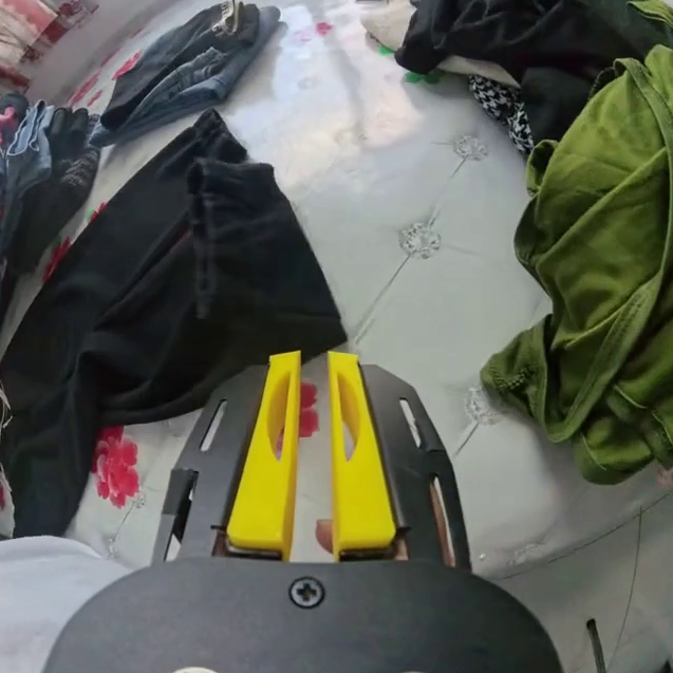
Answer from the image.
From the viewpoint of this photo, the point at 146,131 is 0.392 metres away.
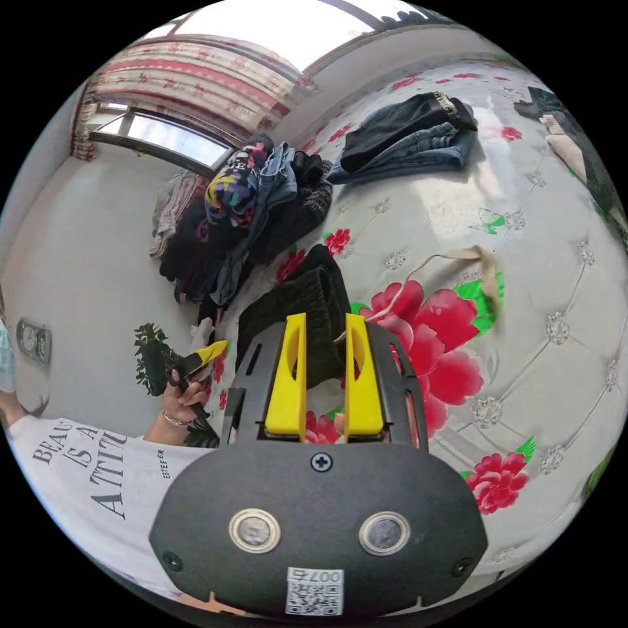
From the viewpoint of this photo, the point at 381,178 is 0.318 metres away.
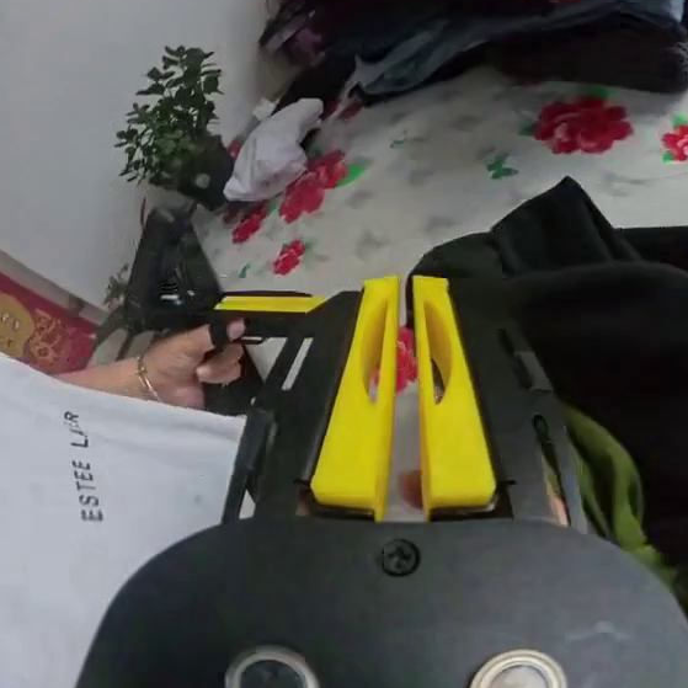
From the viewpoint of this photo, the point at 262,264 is 0.677 metres away.
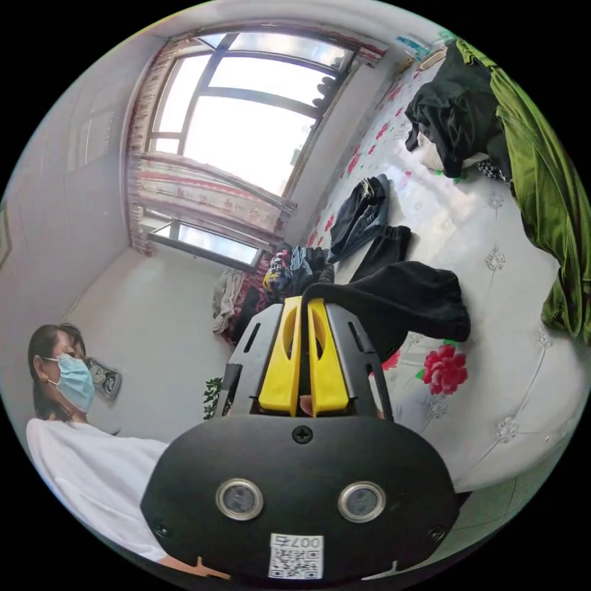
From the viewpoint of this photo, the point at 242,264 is 1.764 metres away.
